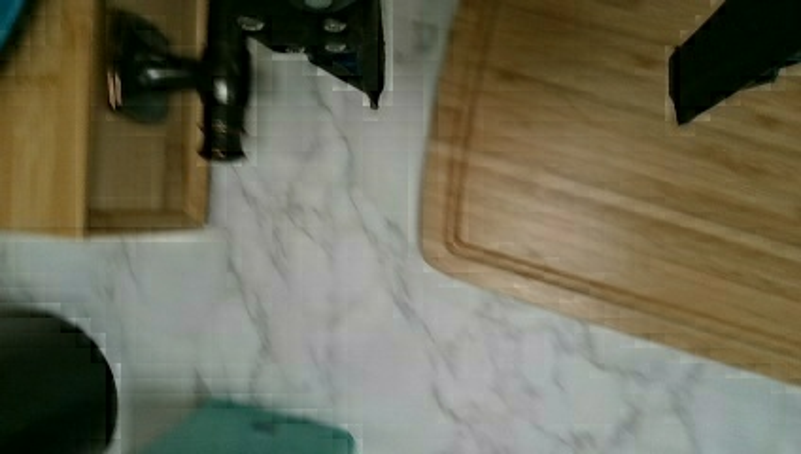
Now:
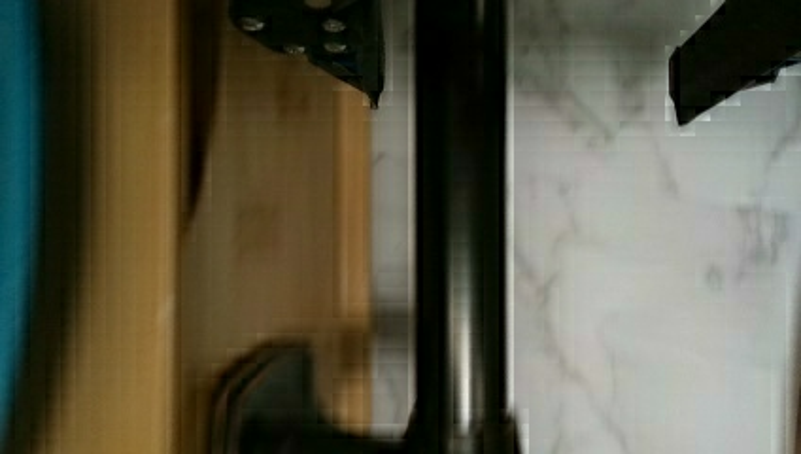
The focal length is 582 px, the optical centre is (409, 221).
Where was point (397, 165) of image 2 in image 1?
out of view
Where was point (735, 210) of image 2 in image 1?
[415, 26]
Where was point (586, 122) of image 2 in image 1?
out of view
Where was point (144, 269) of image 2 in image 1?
out of view
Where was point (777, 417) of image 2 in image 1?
[423, 136]
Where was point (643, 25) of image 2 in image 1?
out of view
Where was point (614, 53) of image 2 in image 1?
out of view
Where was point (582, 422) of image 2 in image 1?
[327, 136]
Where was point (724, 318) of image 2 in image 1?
[403, 83]
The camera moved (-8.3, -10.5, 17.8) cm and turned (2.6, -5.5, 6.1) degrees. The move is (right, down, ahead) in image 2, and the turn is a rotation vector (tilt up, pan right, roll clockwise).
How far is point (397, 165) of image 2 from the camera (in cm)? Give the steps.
Same point in image 1: out of view, so can't triangulate
Depth ≈ 22.4 cm
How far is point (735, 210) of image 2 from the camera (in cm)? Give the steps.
Same point in image 1: (415, 26)
Lens distortion: small
With the camera's turn undone = (415, 26) rotated by (-2.6, 5.5, -6.1) degrees = (451, 52)
Disparity in x = 451 − 735 = -284 px
Pixels from centre = 451 − 409 = 42 px
Depth = (focal length × move right − pixels from centre × move ahead) ÷ disparity = (582 × (-8.3) − 42 × 17.8) ÷ (-284) = (-4830.6 − 747.6) ÷ (-284) = -5578.2 ÷ (-284) = 19.6 cm
